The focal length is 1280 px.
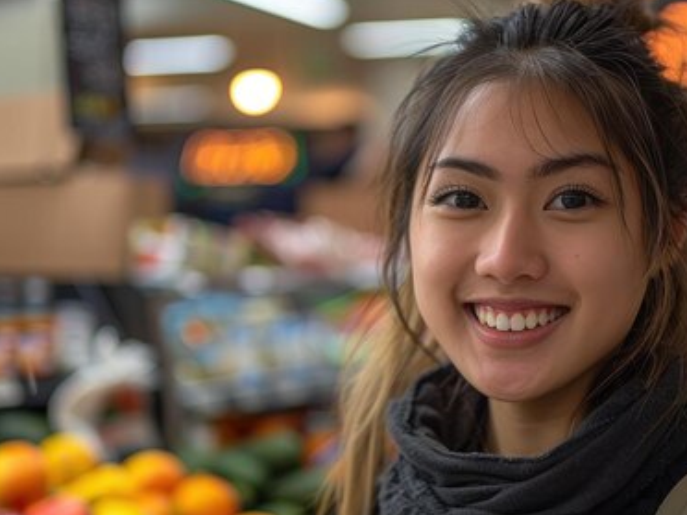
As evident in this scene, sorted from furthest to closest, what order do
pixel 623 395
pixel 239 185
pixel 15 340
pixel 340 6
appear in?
pixel 239 185 > pixel 340 6 > pixel 15 340 > pixel 623 395

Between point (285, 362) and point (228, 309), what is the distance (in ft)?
1.02

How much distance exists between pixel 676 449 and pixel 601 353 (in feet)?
0.45

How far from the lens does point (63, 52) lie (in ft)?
13.4

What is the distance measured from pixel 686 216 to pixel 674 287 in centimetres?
9

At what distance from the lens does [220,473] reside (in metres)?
3.89

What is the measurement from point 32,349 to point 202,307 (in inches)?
45.4

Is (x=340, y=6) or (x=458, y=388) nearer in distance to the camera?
(x=458, y=388)

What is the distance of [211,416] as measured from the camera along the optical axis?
174 inches

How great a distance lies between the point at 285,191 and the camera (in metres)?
16.1

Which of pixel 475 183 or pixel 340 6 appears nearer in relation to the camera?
pixel 475 183

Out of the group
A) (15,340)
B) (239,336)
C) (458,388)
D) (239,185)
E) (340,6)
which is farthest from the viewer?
(239,185)

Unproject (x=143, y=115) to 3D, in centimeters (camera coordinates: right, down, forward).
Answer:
(-252, -179, 1610)

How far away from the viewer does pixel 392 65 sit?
13384 mm

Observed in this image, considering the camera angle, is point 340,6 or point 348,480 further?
point 340,6

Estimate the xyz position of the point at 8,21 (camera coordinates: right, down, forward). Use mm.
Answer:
(-1298, -915, 4962)

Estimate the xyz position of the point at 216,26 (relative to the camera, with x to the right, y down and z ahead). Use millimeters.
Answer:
(-1120, -2042, 11355)

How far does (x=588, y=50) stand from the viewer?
1.54 metres

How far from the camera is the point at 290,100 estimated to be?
1384 centimetres

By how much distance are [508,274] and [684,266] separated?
0.29 meters

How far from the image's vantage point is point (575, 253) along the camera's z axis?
144 centimetres

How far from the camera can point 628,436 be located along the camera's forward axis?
1425 mm

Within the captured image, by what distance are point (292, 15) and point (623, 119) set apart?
9029mm
